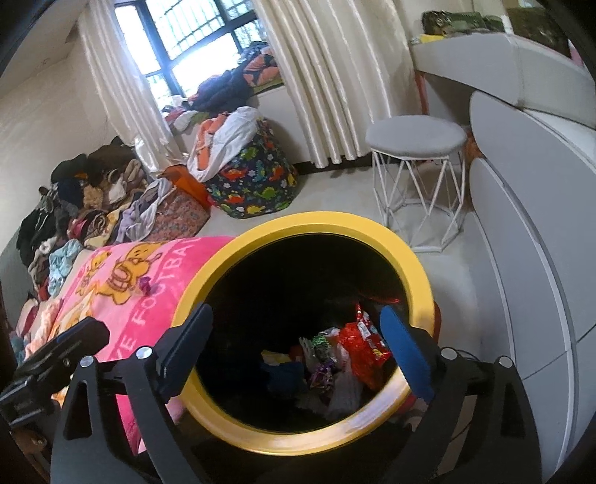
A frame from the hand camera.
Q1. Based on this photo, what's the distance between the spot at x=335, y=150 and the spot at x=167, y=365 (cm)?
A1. Somewhere around 128.2 centimetres.

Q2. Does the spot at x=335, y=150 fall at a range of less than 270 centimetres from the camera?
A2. yep

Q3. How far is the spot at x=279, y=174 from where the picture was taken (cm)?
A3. 121.8 centimetres from the camera.

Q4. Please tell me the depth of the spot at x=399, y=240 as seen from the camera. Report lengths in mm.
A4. Around 210 millimetres.

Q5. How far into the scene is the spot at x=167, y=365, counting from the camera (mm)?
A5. I'd estimate 64 millimetres.

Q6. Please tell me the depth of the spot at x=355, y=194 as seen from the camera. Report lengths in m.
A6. Around 1.188 metres.

